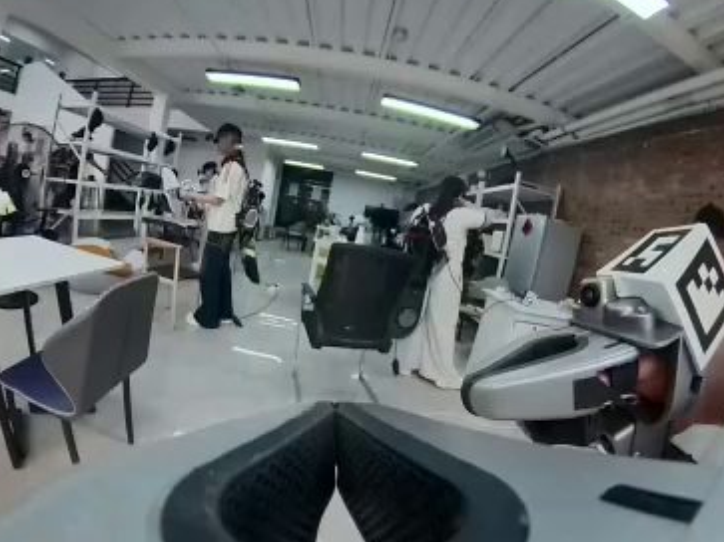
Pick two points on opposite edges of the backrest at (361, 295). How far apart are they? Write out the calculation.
Real size ≈ 41.2 cm
Edges: (321, 284), (393, 304)
Size in pixels = √((393 - 321)² + (304 - 284)²) = 75 px
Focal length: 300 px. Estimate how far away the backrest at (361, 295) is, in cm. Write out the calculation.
Depth = focal length × real size / size in pixels = 300 × 41.2 / 75 = 164.8 cm
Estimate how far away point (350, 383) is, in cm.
195.2
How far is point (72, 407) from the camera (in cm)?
64.2
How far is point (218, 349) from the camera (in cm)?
206.9
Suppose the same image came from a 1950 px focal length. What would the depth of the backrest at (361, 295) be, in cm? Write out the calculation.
Depth = focal length × real size / size in pixels = 1950 × 41.2 / 75 = 1071.2 cm
